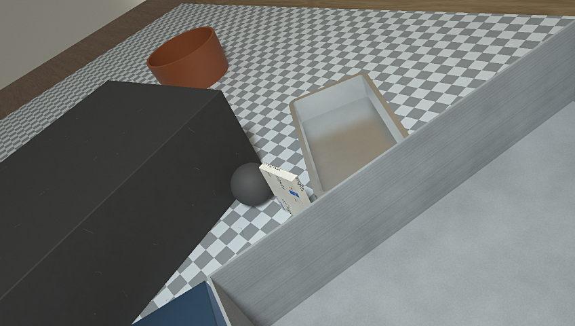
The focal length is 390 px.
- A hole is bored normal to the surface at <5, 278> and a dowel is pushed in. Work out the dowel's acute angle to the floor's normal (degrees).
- Approx. 0°
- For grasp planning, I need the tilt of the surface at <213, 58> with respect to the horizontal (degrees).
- Approx. 87°
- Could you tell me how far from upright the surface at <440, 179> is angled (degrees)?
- Approx. 0°
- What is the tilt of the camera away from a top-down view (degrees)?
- Approx. 52°
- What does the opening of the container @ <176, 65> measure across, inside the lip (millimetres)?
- Approx. 109mm
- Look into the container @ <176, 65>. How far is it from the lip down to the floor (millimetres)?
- Approx. 56mm
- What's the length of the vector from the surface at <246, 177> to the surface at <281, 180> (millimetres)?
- Approx. 50mm
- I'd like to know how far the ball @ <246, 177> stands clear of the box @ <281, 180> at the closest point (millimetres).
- Approx. 12mm
